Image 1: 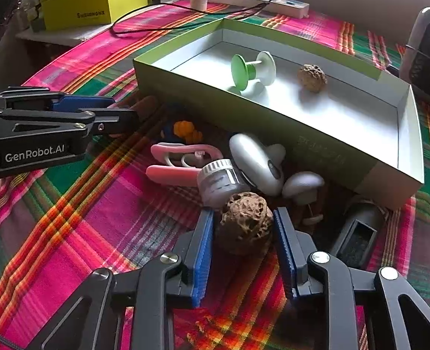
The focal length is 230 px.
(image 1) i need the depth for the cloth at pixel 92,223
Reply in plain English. The camera is 13.2 centimeters from the cloth at pixel 92,223.
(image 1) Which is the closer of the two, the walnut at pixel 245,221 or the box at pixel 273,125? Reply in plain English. The walnut is the nearer one.
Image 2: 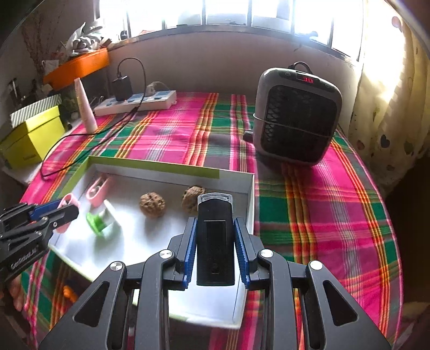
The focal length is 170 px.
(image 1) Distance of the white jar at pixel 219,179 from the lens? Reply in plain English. 12.1 centimeters or so.
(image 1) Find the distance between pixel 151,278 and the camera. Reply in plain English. Approximately 7.0 centimeters.
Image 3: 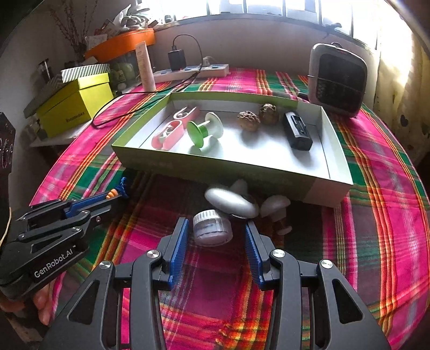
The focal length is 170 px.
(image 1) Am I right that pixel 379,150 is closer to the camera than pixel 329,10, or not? Yes
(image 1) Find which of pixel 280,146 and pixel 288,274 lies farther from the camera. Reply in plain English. Pixel 280,146 is farther.
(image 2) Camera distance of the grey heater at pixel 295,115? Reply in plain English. 17.5 centimeters, roughly.
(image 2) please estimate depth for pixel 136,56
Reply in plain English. Pixel 136,56 sits about 41.3 centimeters away.
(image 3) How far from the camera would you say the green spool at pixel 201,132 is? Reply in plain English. About 18.0 centimeters from the camera.
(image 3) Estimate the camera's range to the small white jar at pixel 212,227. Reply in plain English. It's about 10.5 centimeters away.
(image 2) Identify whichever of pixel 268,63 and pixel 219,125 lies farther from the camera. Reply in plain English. pixel 268,63
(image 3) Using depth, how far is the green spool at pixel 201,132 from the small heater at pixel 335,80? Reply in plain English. roughly 25.4 centimeters
